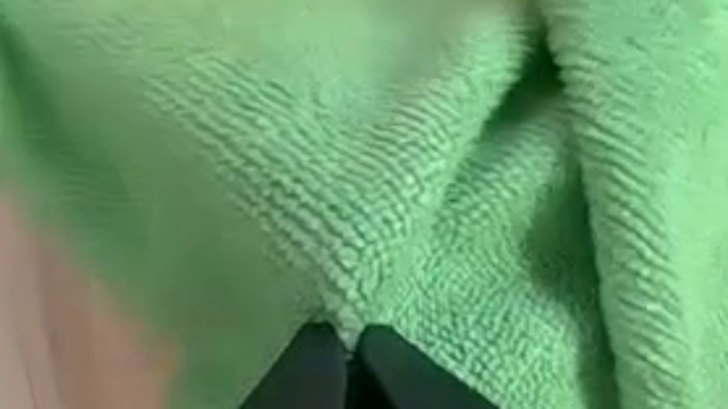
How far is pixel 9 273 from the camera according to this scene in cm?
29.7

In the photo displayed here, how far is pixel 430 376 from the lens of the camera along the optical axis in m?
0.09

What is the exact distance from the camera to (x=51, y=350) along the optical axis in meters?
0.29

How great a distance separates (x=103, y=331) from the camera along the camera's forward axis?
292 millimetres

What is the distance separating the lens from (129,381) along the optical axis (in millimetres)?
289

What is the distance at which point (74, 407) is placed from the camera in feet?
0.96

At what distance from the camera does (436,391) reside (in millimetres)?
85
